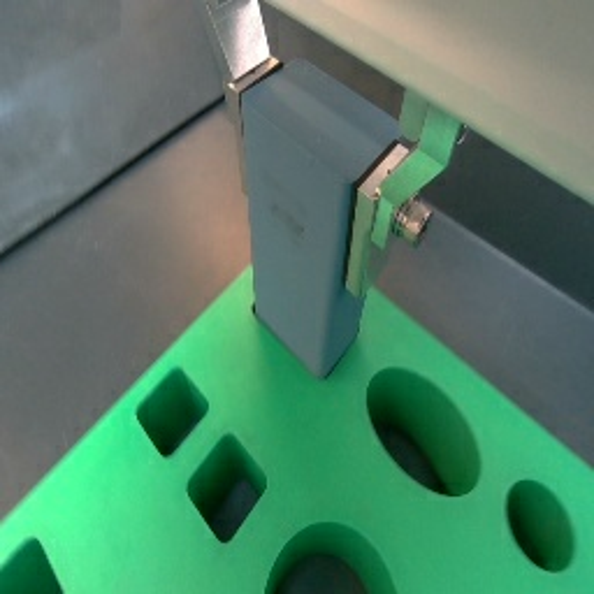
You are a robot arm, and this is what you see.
**Question:** In the actual world, the point at (26, 455) is how far from the point at (539, 103), in inches?
**Answer:** 11 inches.

**Question:** Which is more close to camera, the point at (337, 89) or the point at (358, 423)?
**Answer:** The point at (337, 89).

**Question:** Give the depth of the point at (462, 312) relative to the camera. [inches]
**Answer:** 10 inches.

